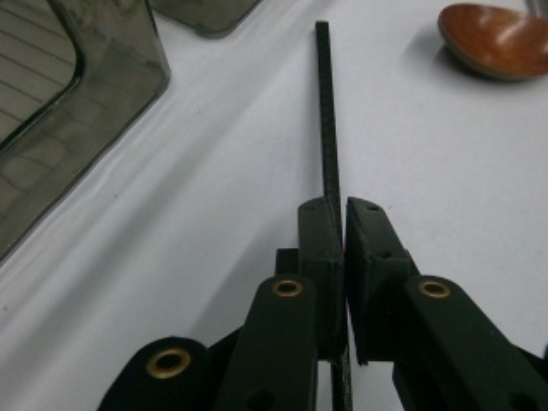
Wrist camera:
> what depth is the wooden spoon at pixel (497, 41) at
approx. 149 millimetres
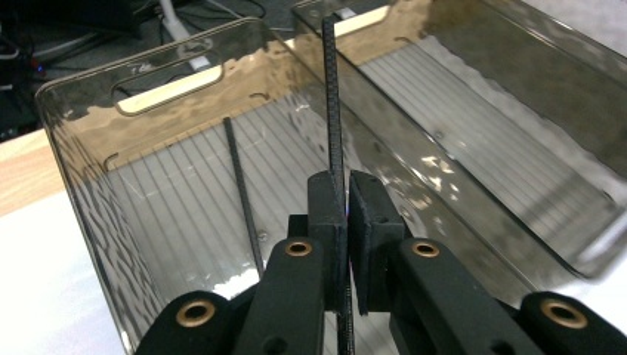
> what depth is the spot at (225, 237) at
approx. 226 millimetres
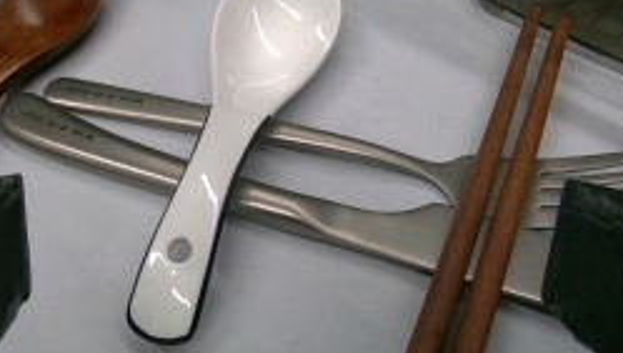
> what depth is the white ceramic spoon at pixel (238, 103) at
approx. 157 millimetres
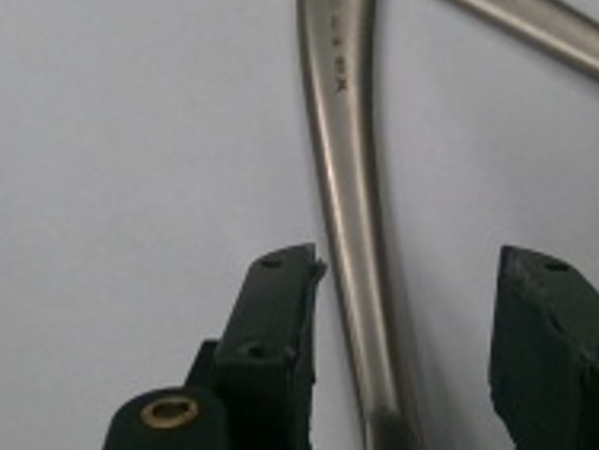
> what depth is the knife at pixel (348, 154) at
approx. 146 millimetres
